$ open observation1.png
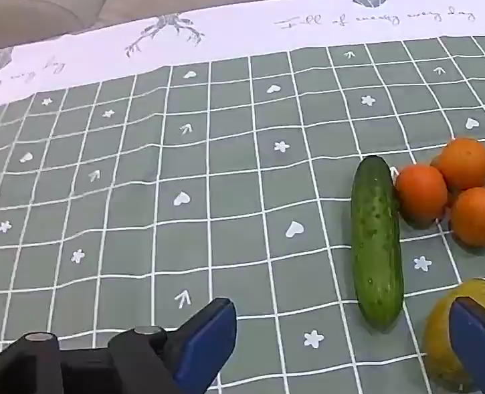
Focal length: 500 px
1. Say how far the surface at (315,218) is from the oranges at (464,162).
13 cm
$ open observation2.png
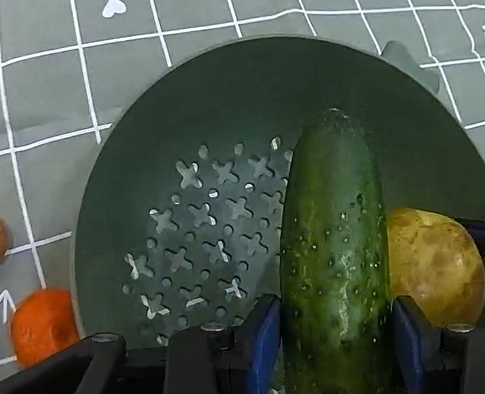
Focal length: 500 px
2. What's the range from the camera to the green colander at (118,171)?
19 cm
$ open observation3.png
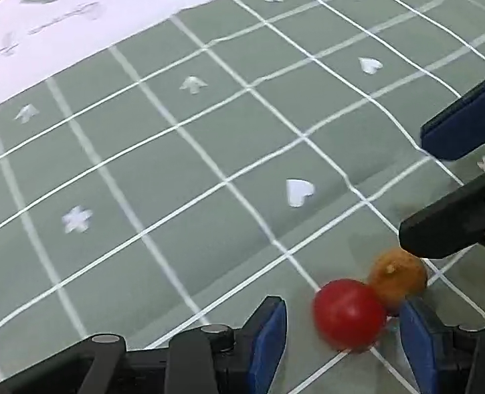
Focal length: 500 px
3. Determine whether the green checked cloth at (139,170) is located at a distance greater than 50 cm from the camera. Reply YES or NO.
NO
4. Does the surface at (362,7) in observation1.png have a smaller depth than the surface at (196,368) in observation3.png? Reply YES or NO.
NO
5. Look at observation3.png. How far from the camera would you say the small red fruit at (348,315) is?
18 cm
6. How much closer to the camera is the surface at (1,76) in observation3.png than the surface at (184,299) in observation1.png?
6 cm
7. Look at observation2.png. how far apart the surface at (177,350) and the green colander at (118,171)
11 cm
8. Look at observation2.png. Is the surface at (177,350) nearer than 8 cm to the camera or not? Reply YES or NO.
NO
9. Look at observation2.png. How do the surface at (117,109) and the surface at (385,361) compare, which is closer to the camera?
The surface at (385,361)
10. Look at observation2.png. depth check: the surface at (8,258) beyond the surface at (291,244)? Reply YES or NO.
YES
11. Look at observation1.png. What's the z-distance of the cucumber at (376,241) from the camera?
34 cm
